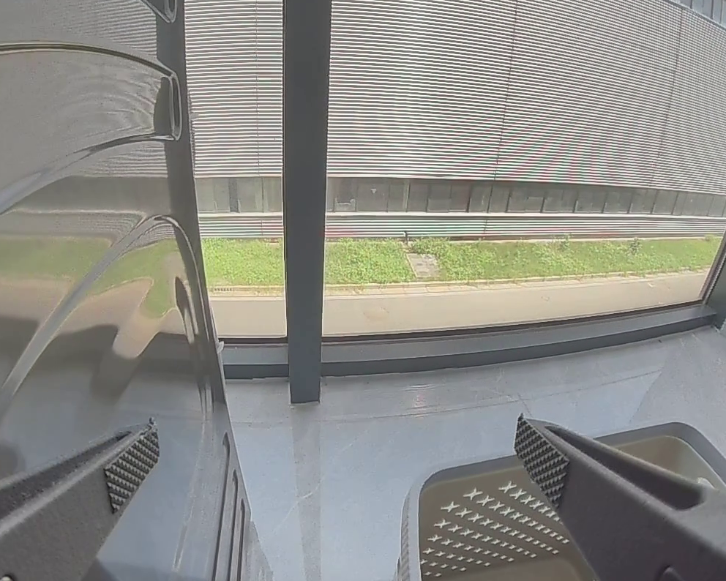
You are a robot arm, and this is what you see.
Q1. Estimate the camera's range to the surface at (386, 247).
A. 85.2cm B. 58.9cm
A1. A

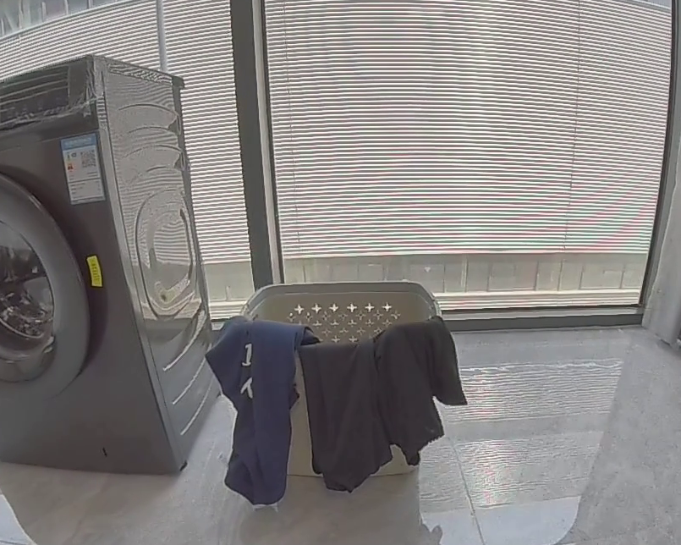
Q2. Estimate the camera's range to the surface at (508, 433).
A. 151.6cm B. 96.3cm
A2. B

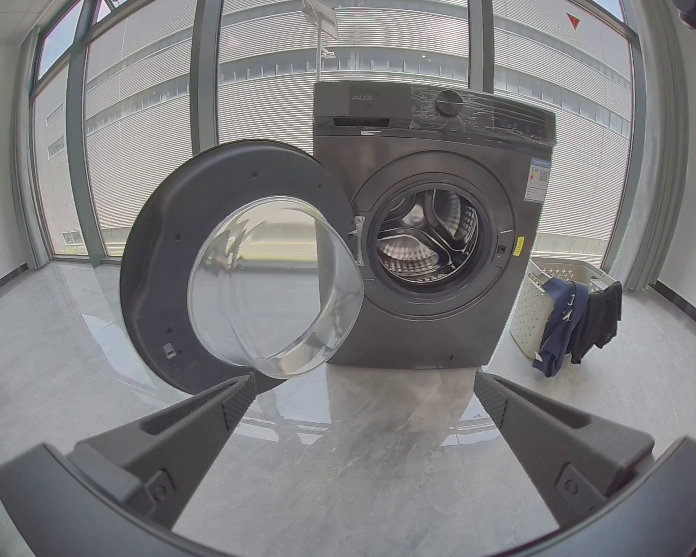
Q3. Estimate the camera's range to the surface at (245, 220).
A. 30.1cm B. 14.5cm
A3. A

